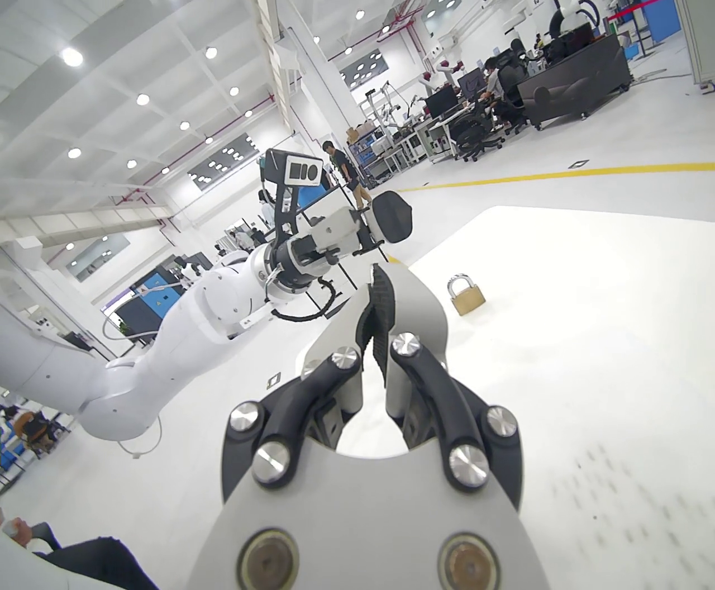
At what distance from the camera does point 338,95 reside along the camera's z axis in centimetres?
517.5

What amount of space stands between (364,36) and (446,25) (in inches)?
73.79

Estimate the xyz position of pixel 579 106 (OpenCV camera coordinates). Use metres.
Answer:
(2.370, -1.794, 2.656)

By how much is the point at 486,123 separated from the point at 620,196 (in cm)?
299.3

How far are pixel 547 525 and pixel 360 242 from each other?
0.288 m

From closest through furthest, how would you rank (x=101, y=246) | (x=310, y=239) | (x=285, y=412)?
(x=285, y=412)
(x=310, y=239)
(x=101, y=246)

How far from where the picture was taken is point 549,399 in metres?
0.235

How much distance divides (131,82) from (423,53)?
20.238 ft

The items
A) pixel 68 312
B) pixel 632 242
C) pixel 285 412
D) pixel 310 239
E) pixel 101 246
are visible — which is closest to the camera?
pixel 285 412

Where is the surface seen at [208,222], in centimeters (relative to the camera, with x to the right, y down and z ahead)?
(-341.0, -124.8, 605.3)

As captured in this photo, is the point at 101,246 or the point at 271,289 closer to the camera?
the point at 271,289

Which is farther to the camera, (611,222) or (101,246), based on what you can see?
(101,246)

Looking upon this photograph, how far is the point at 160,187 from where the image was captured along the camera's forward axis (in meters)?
5.872

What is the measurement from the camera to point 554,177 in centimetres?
203.1

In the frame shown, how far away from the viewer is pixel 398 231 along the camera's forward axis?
0.303 meters

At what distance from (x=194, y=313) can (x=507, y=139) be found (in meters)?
4.751

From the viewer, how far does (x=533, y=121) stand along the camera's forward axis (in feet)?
10.670

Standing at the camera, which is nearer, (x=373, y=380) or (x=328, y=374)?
(x=328, y=374)

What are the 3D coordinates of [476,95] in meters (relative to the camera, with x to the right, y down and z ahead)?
(1.798, -2.718, 3.901)

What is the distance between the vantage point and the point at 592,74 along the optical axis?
2506mm

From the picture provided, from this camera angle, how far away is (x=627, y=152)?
170.1 cm

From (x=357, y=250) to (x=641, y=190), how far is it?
1.889 meters

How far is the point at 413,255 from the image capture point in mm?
2429
